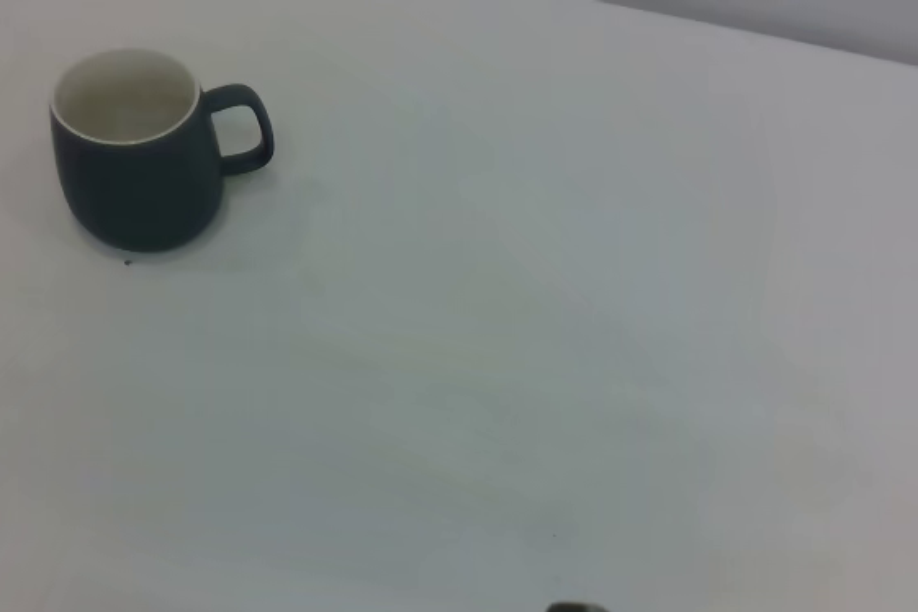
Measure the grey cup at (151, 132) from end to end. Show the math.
Actual size ≈ 10.7 cm
Edges: (75, 214), (199, 82)
Apparent size = sqrt((199 - 75)^2 + (214 - 82)^2) = 181 px
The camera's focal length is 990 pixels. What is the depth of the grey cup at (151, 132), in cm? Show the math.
Distance from the camera = focal length * actual size / apparent size = 990 * 10.7 / 181 = 58.5 cm
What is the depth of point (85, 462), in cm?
52.2
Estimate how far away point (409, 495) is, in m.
0.519
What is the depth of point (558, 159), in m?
0.648
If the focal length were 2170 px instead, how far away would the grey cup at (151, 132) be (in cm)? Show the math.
Distance from the camera = focal length * actual size / apparent size = 2170 * 10.7 / 181 = 128.3 cm
